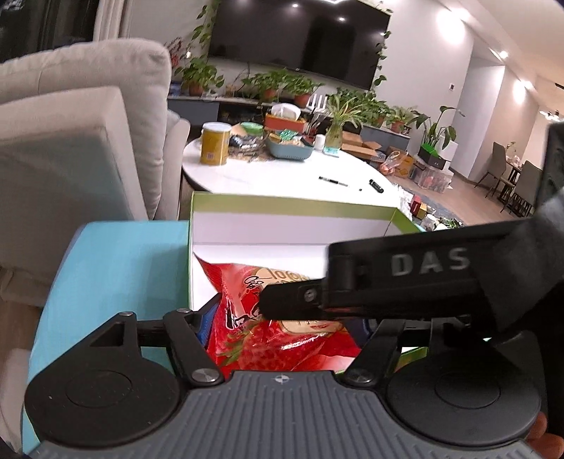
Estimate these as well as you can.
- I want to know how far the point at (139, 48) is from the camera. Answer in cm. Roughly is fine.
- 25 cm
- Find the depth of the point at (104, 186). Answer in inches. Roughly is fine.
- 10 in
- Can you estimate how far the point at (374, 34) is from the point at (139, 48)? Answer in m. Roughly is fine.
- 2.60 m
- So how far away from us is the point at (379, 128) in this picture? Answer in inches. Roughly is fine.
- 93 in
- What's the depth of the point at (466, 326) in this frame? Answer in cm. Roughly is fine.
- 8 cm
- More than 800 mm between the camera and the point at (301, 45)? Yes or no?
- yes
